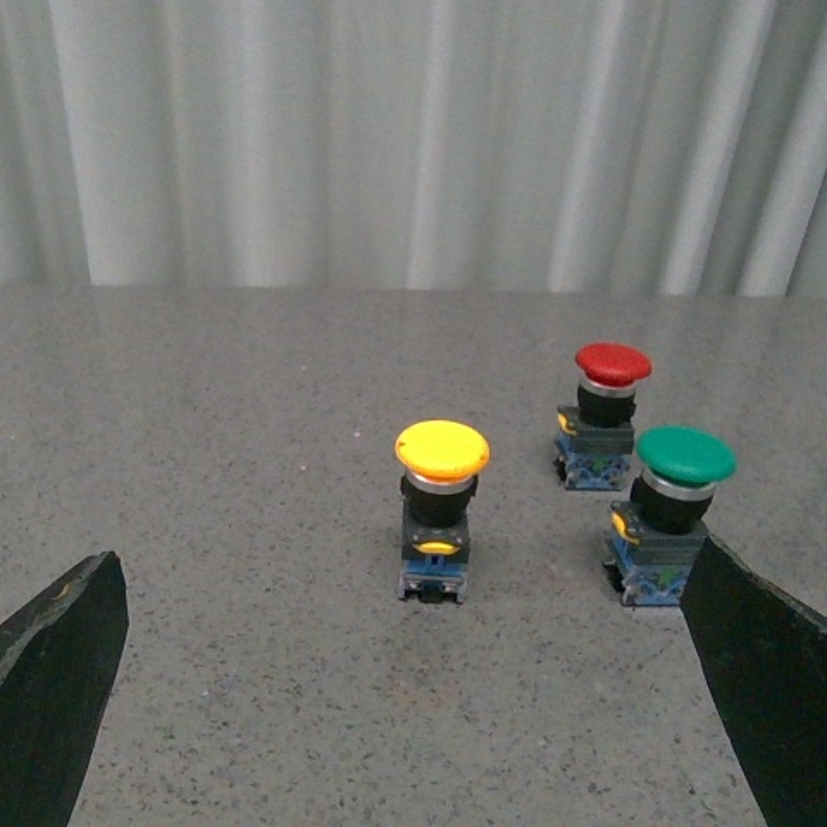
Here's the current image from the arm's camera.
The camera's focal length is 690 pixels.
1. If x-coordinates increased from the right edge toward the left edge, would the red-capped button seen at (617, 366) have a lower x-coordinate than the yellow cap seen at (438, 448)? Format: JSON
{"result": "yes"}
2. To carry something from the red-capped button seen at (617, 366) over to the yellow cap seen at (438, 448), which direction in the camera image does the arm travel, right or left? Format: JSON
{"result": "left"}
3. Would tapping the green-capped button seen at (683, 455) from the right move it closer to the middle of the image? Format: JSON
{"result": "yes"}
